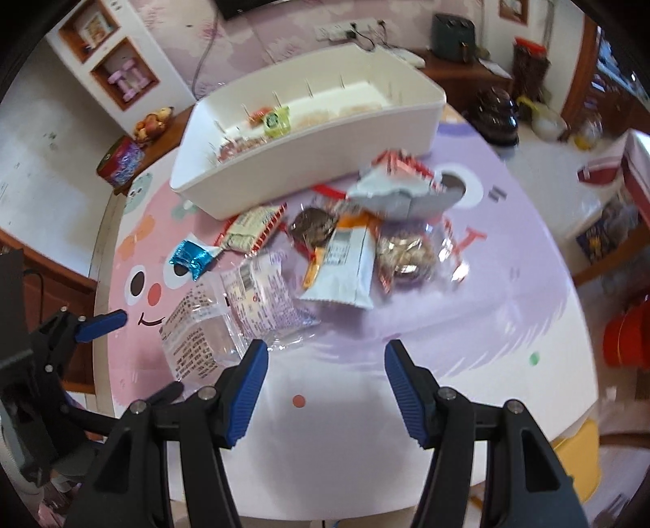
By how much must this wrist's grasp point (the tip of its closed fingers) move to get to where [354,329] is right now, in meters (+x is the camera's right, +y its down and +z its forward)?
(0.024, 0.007, 0.082)

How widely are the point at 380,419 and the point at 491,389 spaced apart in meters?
0.100

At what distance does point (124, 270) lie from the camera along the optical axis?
1.056 ft

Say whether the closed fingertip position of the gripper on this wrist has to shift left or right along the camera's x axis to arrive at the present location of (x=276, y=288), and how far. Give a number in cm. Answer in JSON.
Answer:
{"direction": "left", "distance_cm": 4.0}

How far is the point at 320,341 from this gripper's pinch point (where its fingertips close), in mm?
88

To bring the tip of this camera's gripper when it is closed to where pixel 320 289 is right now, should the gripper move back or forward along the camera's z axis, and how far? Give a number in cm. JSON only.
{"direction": "forward", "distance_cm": 3.6}

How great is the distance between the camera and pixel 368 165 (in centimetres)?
25.1

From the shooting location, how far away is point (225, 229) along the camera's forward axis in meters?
0.281

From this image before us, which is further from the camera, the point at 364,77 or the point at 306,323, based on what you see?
the point at 364,77

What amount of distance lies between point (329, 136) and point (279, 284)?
14.0 cm

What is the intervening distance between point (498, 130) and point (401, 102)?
1000 millimetres

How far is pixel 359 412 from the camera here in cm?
18.7

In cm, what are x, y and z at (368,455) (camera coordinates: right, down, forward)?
(3.6, 15.0, 17.2)

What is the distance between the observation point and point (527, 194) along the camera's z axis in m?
0.853

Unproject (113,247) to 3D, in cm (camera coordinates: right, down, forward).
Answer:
(-157.0, -24.0, 132.3)

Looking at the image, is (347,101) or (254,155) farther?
(347,101)

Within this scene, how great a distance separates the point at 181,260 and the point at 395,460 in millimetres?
310

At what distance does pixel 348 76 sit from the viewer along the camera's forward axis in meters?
0.316

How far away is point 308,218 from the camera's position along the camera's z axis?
0.233m

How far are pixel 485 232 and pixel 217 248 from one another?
0.290m

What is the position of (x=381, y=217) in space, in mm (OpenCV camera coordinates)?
(47, -53, 204)

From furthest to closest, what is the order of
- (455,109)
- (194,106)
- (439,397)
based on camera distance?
1. (455,109)
2. (194,106)
3. (439,397)

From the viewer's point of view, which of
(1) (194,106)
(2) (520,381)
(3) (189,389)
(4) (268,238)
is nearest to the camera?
(2) (520,381)

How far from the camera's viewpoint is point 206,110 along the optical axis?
0.308m

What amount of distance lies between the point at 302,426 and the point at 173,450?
182 mm

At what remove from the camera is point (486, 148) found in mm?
241

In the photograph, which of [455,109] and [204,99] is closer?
[204,99]
